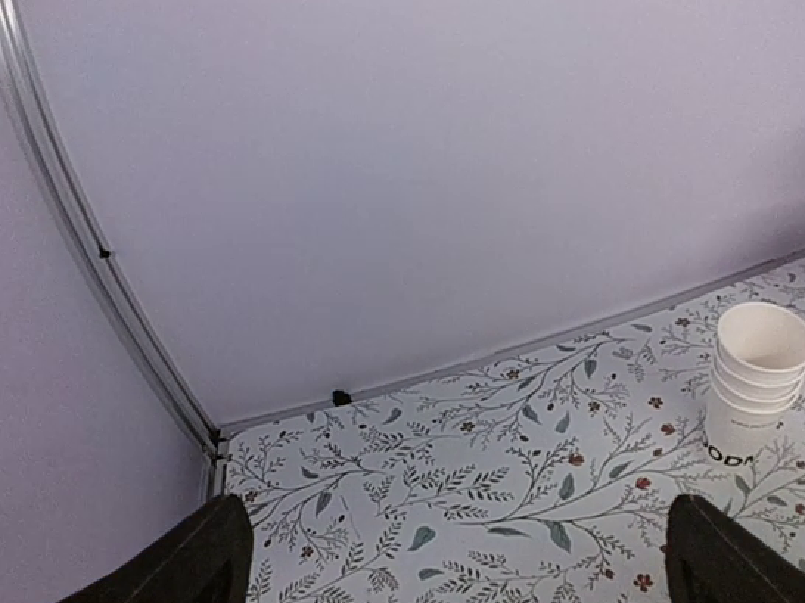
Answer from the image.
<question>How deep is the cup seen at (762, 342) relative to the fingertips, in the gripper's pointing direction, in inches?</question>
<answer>10.7 in</answer>
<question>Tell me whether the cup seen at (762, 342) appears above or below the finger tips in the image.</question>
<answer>above</answer>
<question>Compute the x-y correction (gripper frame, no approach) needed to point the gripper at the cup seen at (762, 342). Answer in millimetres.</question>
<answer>right: 278 mm, down: 138 mm</answer>
